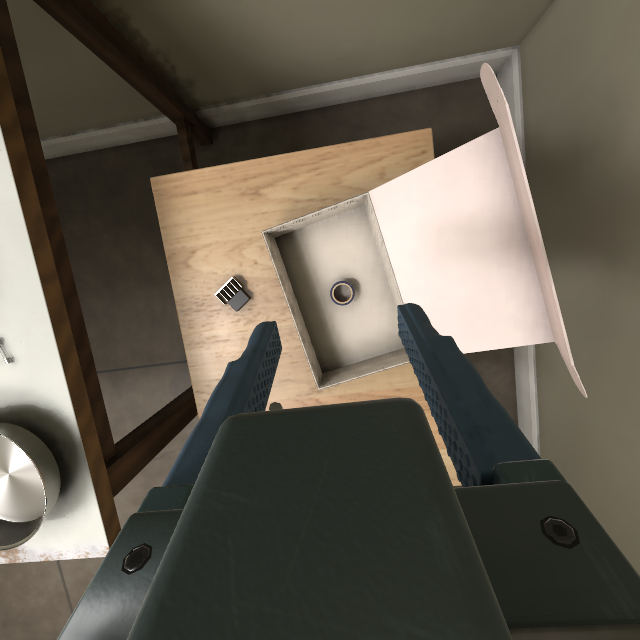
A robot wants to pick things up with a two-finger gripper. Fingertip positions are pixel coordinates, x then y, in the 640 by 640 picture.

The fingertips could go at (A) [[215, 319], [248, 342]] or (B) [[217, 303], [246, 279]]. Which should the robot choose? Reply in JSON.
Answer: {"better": "B", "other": "misses"}

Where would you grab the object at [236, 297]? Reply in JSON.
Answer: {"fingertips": [[221, 308], [249, 280]]}

